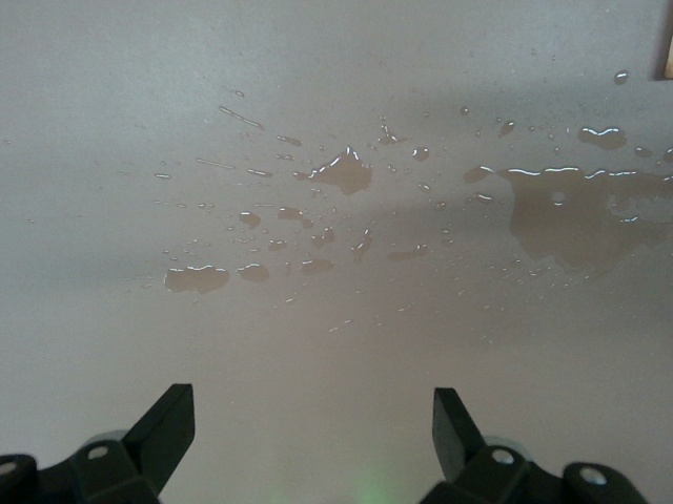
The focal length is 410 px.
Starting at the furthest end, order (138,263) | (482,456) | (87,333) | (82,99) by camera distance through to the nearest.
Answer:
(87,333) → (138,263) → (82,99) → (482,456)

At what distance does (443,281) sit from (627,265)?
0.657 ft

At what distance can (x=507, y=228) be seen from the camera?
42.5 centimetres

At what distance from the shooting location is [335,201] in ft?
1.365

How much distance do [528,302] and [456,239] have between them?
0.117 meters

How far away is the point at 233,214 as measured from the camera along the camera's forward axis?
16.65 inches

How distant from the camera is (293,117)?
38.5 centimetres

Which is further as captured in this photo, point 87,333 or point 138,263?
point 87,333

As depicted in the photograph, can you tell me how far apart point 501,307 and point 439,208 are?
0.463 ft

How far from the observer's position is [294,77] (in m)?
0.372

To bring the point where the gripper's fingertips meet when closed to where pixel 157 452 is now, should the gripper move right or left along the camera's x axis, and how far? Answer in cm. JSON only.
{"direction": "left", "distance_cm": 4.4}

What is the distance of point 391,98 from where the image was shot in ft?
1.240

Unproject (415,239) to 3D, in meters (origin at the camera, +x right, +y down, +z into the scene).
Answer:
(0.080, -0.018, 0.431)

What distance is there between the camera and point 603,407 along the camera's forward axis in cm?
51.5

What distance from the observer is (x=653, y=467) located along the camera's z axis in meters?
0.553

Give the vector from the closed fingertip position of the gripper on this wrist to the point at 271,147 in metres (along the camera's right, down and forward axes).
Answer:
(-0.056, -0.168, 0.232)

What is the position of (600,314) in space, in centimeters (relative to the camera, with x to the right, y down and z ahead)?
(29.9, 6.7, 46.3)

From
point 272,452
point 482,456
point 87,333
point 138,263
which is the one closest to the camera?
point 482,456

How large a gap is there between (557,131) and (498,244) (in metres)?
0.122

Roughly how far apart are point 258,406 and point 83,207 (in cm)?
31.0

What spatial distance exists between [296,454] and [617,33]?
589mm

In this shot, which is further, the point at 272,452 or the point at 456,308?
the point at 272,452

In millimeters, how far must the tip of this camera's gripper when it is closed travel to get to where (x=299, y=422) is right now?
399

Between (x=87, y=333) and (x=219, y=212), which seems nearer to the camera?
(x=219, y=212)

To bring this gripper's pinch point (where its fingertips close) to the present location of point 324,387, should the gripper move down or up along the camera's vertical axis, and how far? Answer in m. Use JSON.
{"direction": "down", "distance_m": 0.102}

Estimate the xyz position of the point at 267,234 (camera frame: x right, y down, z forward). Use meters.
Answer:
(-0.076, -0.023, 0.431)

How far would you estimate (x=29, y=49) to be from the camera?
365 mm
